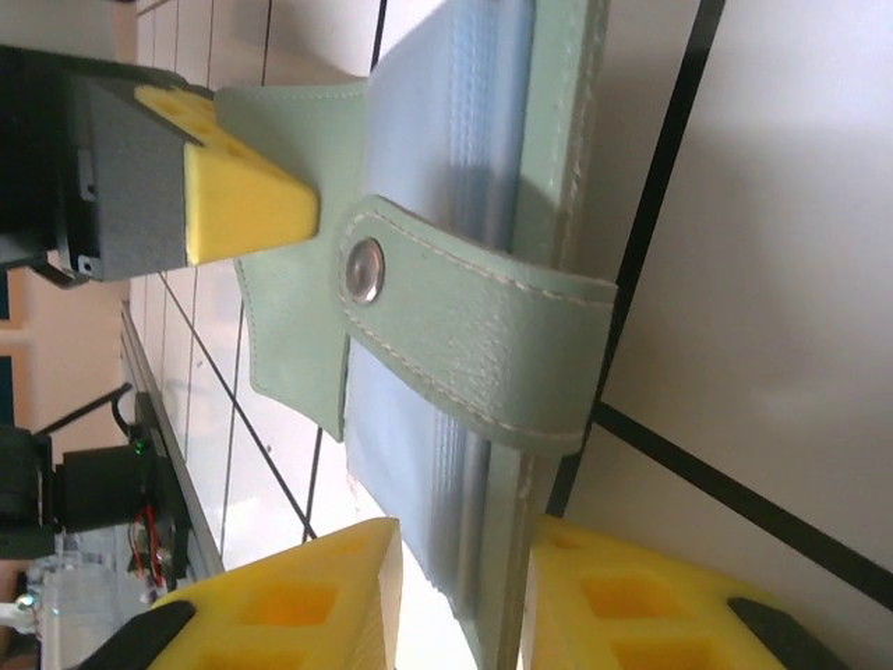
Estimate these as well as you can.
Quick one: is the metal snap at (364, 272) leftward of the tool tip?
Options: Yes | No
Yes
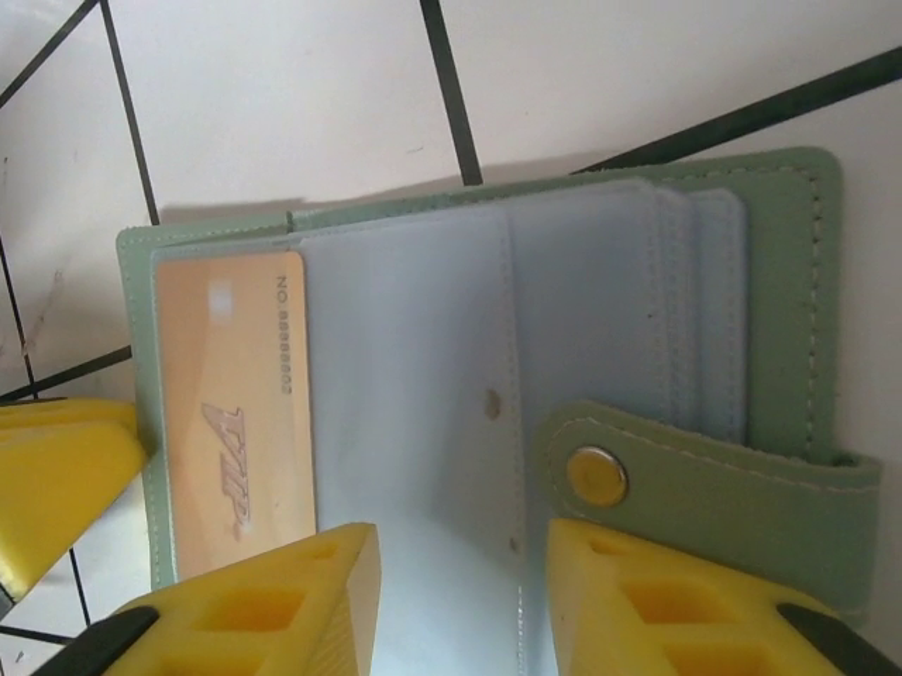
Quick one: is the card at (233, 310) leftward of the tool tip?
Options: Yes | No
Yes
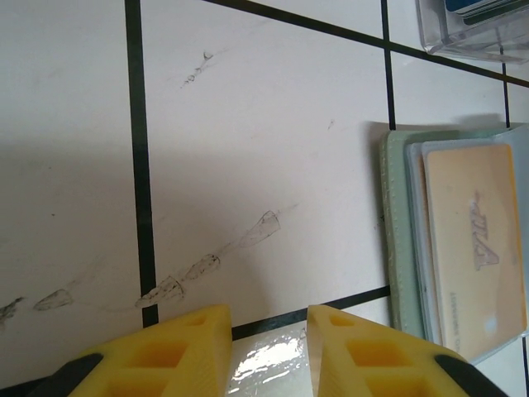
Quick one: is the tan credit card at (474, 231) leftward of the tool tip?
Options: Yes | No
No
